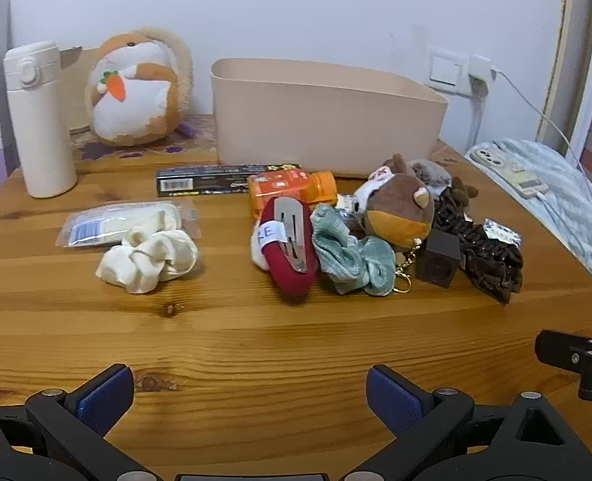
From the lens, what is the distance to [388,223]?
0.314m

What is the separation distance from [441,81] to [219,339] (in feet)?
2.414

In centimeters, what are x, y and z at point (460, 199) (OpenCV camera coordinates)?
(19.3, -5.1, 42.1)

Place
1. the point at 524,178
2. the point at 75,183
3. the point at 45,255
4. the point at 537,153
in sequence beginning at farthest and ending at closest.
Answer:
the point at 537,153, the point at 524,178, the point at 75,183, the point at 45,255

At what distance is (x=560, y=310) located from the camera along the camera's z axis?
0.321 meters

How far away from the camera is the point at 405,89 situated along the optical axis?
0.567 m

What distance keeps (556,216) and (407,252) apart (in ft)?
1.416

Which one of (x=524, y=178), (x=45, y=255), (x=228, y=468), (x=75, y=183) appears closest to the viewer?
(x=228, y=468)

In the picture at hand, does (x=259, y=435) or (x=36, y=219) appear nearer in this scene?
(x=259, y=435)

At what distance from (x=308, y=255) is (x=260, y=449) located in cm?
14.0

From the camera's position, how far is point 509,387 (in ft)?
0.783

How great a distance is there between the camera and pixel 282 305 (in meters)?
0.285

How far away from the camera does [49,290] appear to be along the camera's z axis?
0.870ft

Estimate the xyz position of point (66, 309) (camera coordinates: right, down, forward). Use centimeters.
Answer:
(-17.2, 5.0, 25.2)

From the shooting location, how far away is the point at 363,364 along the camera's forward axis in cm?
24.7

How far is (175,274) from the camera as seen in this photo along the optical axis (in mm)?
283

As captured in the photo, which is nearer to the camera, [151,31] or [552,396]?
[552,396]

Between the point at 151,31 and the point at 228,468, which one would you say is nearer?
the point at 228,468

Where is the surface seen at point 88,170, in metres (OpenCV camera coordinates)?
(-0.269, -0.098, 0.450)

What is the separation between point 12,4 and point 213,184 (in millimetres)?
549

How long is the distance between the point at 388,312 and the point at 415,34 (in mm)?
630

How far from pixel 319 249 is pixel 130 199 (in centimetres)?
23.8

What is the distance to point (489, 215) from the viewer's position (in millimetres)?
465
